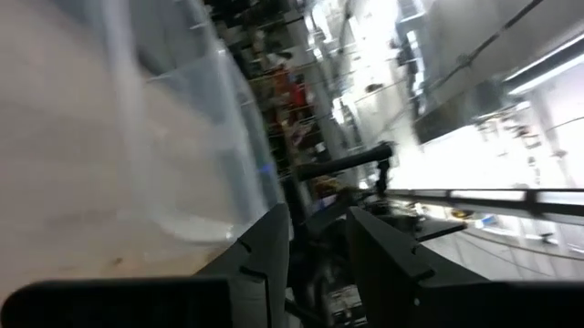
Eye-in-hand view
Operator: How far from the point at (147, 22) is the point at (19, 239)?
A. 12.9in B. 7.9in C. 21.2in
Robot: A.
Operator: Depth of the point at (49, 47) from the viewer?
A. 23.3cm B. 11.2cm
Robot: A.
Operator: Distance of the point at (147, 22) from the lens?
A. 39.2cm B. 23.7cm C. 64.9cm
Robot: A.
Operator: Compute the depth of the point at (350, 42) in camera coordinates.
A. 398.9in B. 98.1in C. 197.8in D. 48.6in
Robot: C.
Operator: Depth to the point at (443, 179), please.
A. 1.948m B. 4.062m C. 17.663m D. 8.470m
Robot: B.
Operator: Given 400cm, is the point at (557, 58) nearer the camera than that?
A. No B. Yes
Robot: B.
